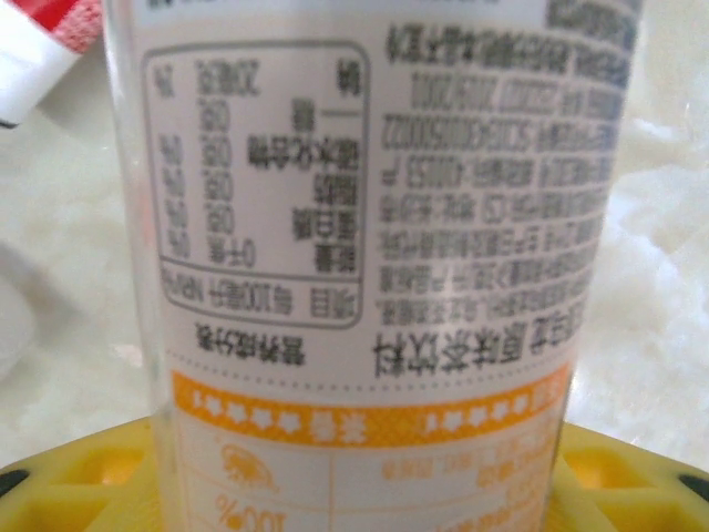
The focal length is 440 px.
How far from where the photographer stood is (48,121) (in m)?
0.132

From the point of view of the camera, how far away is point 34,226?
138 millimetres

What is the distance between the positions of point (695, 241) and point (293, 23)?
168mm

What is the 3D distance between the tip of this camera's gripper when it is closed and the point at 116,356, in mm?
96

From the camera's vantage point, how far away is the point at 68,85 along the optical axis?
0.131 m

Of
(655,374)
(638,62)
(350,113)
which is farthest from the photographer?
(655,374)

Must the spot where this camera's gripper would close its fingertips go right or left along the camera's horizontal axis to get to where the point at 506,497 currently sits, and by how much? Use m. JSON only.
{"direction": "right", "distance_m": 0.019}

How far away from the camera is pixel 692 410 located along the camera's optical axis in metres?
0.162

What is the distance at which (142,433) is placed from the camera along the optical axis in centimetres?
7.6

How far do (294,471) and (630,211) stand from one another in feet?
0.485

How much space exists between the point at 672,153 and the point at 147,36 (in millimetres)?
163

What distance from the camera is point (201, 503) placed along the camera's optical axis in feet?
0.181

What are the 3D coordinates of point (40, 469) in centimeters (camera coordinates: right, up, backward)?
(-4.6, -3.0, -6.5)

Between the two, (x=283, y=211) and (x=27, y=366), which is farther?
(x=27, y=366)

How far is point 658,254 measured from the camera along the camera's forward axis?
150 millimetres

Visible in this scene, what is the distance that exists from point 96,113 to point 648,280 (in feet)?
0.627

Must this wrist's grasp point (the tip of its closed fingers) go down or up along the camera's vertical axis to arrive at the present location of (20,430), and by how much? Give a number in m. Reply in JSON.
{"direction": "down", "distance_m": 0.022}

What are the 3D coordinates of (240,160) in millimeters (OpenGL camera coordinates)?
(-11, 11, -43)

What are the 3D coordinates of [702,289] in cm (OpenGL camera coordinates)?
(12.7, -0.7, -15.3)

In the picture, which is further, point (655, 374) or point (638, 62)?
point (655, 374)

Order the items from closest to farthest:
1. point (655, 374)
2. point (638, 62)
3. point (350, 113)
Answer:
1. point (350, 113)
2. point (638, 62)
3. point (655, 374)

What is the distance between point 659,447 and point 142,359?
194 mm

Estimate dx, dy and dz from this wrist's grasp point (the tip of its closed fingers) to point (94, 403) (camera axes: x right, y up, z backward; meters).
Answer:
(-0.089, -0.013, -0.057)

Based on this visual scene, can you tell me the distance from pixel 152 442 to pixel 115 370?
8.9 cm

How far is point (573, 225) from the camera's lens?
0.159ft

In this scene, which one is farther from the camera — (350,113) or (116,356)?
(116,356)

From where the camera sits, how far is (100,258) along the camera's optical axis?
14.1 centimetres
